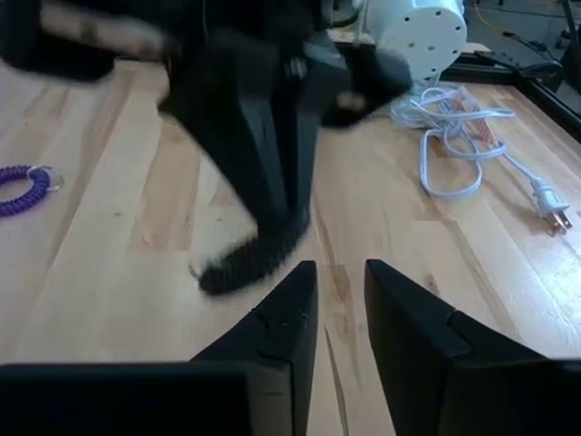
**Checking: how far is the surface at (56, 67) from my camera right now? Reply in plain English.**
Seen from the camera, the surface at (56, 67) lies at a depth of 15.4 centimeters.

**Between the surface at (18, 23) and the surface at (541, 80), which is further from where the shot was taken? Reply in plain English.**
Given the surface at (541, 80) and the surface at (18, 23), the farther one from the lens is the surface at (541, 80).

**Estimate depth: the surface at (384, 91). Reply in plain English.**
Seen from the camera, the surface at (384, 91) lies at a depth of 22.3 centimeters.

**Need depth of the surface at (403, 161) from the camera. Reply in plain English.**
The z-distance from the camera to the surface at (403, 161) is 39.8 centimeters.

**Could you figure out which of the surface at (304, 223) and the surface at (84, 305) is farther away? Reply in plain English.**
In this photo, of the surface at (304, 223) and the surface at (84, 305), the more distant one is the surface at (84, 305).

